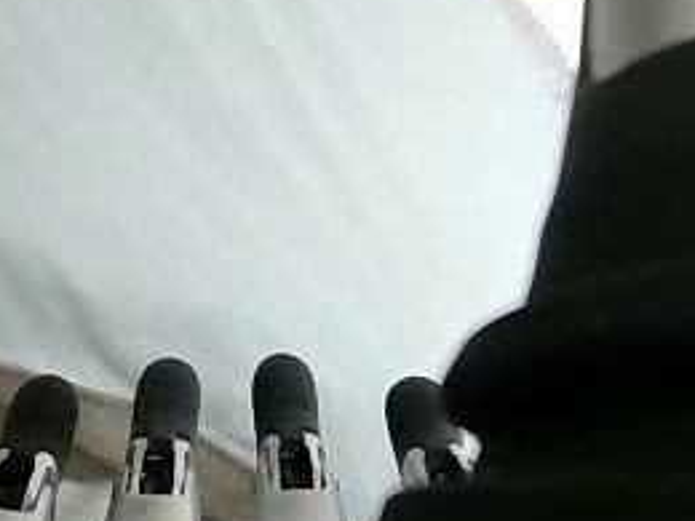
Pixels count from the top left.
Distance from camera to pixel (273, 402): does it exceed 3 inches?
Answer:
Yes.
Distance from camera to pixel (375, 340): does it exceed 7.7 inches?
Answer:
Yes.
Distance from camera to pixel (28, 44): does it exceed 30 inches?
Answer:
No.
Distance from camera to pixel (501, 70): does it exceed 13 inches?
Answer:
Yes.
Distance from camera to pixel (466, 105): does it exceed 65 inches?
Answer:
No.
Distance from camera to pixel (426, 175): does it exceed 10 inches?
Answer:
Yes.
